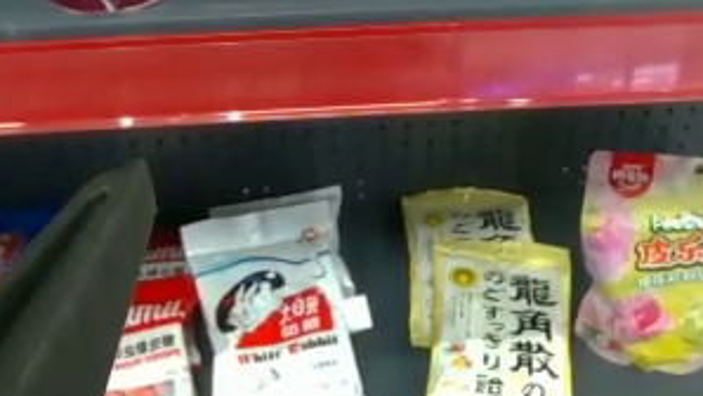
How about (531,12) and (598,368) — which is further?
(598,368)

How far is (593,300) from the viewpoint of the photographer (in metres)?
0.674

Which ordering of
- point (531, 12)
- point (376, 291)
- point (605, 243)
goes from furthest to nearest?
1. point (376, 291)
2. point (605, 243)
3. point (531, 12)

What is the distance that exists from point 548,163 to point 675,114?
0.139 m

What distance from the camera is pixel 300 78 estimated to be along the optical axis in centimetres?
35.3

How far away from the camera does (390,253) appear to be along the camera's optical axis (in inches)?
31.19

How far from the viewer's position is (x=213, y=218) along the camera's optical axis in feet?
2.417

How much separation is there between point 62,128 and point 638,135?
0.625m

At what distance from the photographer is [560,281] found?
28.85 inches

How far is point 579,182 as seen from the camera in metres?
0.835

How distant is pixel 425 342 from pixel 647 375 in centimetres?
20.2

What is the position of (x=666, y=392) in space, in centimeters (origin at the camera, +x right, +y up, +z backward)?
(28.2, -17.5, -66.8)

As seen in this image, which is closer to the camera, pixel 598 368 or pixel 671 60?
pixel 671 60

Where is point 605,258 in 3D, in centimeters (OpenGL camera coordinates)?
(21.4, -5.2, -63.3)

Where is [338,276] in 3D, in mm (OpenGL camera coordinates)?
(-10, -78, -738)

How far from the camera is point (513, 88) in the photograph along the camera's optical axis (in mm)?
358

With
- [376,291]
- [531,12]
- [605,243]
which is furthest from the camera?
[376,291]

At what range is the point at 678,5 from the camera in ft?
1.139

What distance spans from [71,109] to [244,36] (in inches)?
3.34

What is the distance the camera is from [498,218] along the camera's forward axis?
0.797m

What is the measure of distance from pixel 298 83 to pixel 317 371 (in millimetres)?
381

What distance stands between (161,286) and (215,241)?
6.4 cm

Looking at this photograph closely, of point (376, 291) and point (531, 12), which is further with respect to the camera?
point (376, 291)
